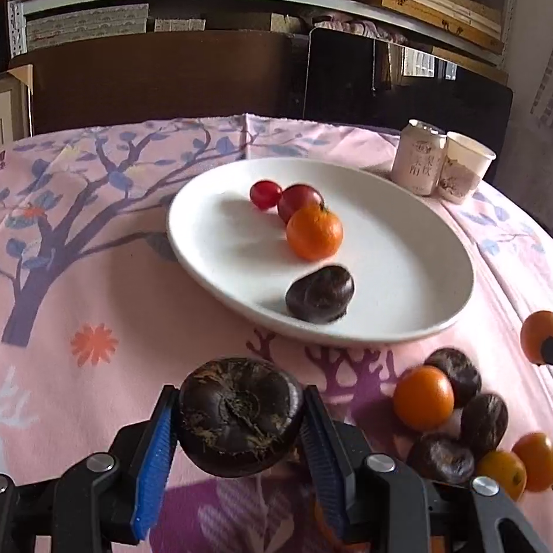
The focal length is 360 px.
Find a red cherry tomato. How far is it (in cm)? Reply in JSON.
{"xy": [296, 195], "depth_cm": 28.9}
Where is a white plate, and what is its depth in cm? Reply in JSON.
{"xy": [410, 267], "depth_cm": 29.0}
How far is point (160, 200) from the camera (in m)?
0.35
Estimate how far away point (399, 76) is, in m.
0.94
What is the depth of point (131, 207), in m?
0.33
